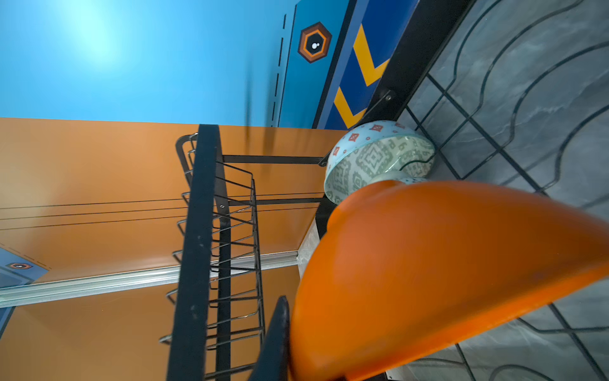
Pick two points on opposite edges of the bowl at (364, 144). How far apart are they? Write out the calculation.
Physical span ≈ 10.0 cm
Edge pixels: (326, 171), (427, 140)
Span in the image = sqrt((427 - 326)^2 + (171 - 140)^2) = 106 px
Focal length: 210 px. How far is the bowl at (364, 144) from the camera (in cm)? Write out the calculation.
Distance = focal length * physical span / span in the image = 210 * 10.0 / 106 = 19.8 cm
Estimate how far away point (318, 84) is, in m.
0.34
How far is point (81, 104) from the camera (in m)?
0.29
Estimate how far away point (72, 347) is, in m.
0.63
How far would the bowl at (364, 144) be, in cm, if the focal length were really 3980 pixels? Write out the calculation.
Distance = focal length * physical span / span in the image = 3980 * 10.0 / 106 = 375.5 cm
